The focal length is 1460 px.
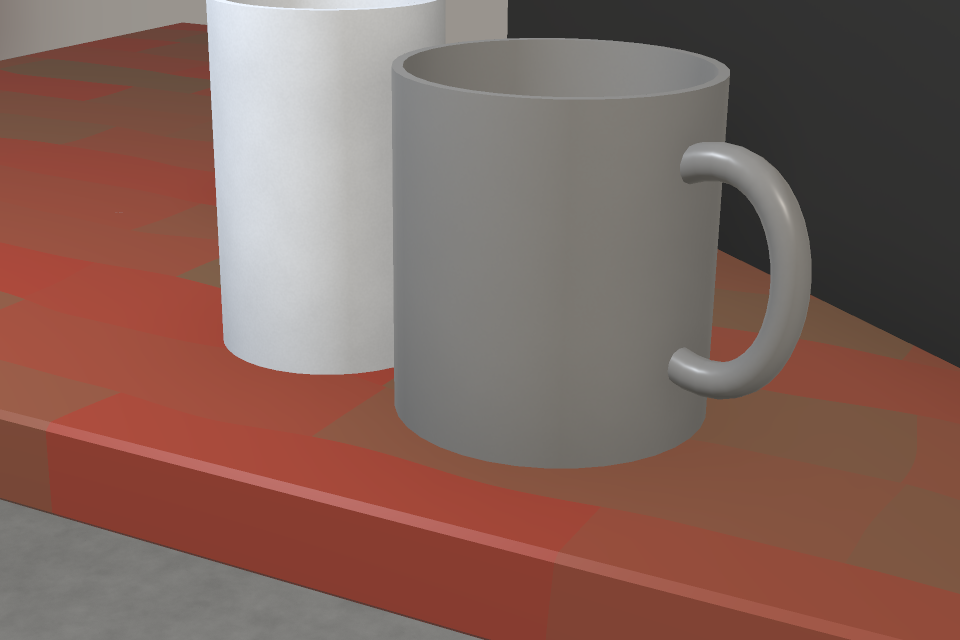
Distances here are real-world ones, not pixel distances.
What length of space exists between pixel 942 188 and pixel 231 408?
0.751ft

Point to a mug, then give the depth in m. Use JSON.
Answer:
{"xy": [309, 175], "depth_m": 0.427}

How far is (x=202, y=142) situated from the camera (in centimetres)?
73.5

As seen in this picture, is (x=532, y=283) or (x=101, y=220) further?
(x=101, y=220)

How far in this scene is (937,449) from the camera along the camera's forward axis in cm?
40.4

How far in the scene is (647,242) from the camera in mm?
373

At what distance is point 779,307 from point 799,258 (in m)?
0.013

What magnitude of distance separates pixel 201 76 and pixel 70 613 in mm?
1380

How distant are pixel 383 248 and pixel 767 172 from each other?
13.0 cm

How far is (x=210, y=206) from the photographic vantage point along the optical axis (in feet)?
2.050

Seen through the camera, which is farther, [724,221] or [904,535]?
[724,221]

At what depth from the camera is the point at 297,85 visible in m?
0.419

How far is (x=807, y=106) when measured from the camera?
0.513 m

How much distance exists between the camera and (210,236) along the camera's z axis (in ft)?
1.916

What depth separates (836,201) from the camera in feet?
1.658

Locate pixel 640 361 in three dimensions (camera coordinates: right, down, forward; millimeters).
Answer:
(42, 11, 385)

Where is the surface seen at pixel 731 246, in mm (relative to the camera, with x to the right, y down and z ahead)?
(98, -29, 567)

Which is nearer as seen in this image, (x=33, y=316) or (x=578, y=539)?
(x=578, y=539)
